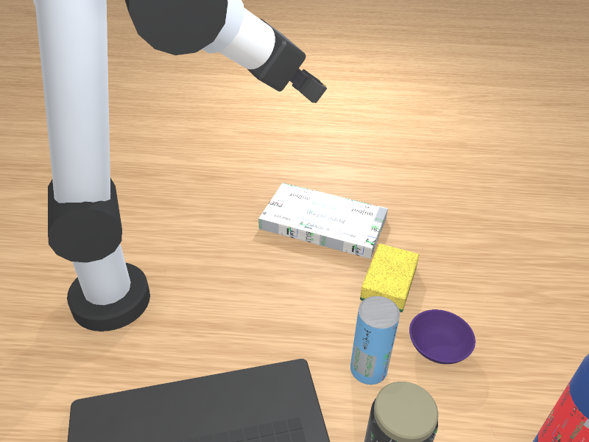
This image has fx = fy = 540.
> Judging by depth only, is the jar seen at (403, 415) nearer to the viewer than the sponge seen at (390, 275)?
Yep
> Compute the norm of the vector from point (470, 348) to the can seen at (374, 339). Use inches.
7.0
> Please determine how far apart the jar seen at (403, 415) and the box seen at (324, 219) are. Use inches.
17.3
> Tell me: the box seen at (324, 219) or the can seen at (374, 339), which is nearer the camera?
can
> Guess how far point (574, 235) is from the lens. Use inches.
39.6
> Please report the distance between the lens and point (297, 359). Use inches.
30.6
> Estimate how far from the lens point (470, 348) is. Use inches.
30.6
> Please report the distance between the lens and point (94, 440). Use inches.
26.8
